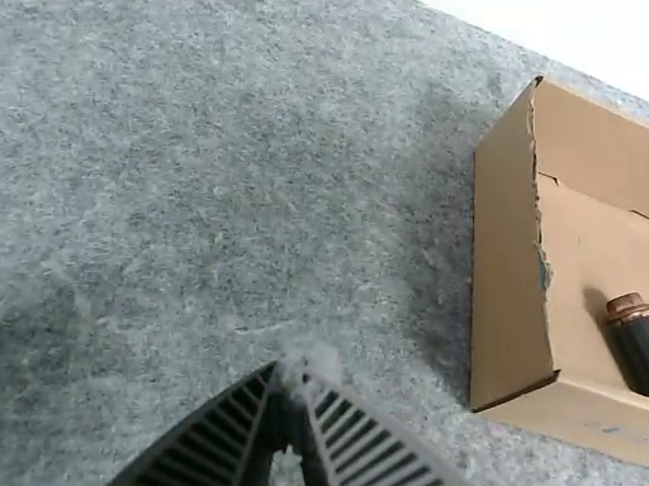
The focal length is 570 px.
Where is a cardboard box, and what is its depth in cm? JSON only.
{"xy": [597, 208], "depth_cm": 31.4}
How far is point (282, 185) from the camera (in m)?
0.247
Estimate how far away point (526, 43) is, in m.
0.365
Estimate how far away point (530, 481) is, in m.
0.224
